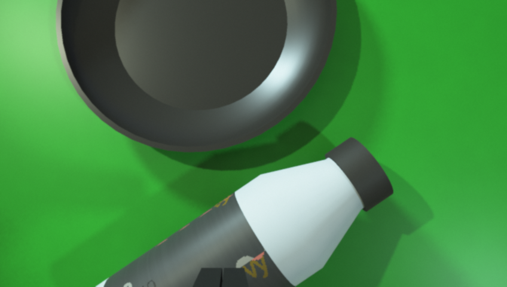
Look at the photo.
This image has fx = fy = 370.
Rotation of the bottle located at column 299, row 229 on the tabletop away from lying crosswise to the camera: 34 degrees
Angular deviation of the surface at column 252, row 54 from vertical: 90 degrees
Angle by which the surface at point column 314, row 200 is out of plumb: 66 degrees
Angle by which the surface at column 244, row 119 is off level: 34 degrees
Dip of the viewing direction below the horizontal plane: 84 degrees
